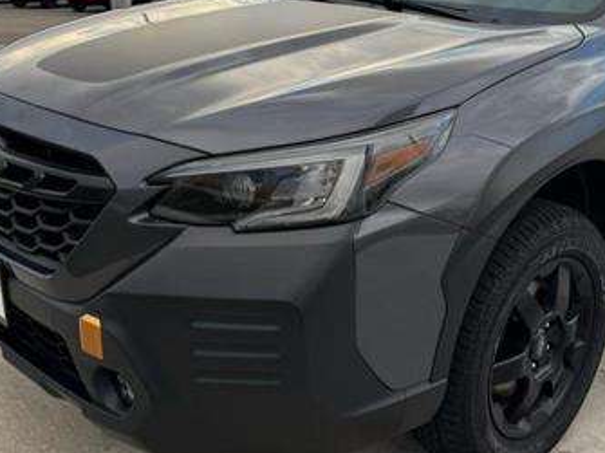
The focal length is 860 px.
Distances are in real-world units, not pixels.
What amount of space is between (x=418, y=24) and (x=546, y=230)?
0.76 metres

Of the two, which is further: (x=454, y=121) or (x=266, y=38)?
(x=266, y=38)

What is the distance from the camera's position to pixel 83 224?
6.41ft

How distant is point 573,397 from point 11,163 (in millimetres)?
1715

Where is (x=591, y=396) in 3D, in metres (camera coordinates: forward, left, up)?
(2.90, -0.99, -0.58)

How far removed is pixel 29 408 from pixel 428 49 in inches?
68.5

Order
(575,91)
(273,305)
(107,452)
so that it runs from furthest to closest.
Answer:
1. (107,452)
2. (575,91)
3. (273,305)

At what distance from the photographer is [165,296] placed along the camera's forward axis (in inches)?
71.6

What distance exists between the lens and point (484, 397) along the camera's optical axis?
2.19 meters

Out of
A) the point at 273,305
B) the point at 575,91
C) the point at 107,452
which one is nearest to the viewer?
the point at 273,305

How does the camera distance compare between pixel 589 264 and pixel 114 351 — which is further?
pixel 589 264

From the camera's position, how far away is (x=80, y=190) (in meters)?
1.94

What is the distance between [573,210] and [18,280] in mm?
1453

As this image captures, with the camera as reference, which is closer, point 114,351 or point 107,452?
point 114,351

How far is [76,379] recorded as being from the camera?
2.12 meters

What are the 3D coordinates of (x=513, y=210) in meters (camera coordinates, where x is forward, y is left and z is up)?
(2.04, -0.51, 0.04)

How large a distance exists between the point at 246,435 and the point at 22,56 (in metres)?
1.30

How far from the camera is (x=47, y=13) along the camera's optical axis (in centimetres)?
2679

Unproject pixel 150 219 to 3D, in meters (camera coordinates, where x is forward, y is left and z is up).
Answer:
(1.84, 0.32, 0.02)

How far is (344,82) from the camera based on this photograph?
200cm

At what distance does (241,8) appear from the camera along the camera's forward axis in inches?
115

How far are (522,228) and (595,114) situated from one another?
394mm

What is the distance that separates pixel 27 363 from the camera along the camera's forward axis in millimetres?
2255
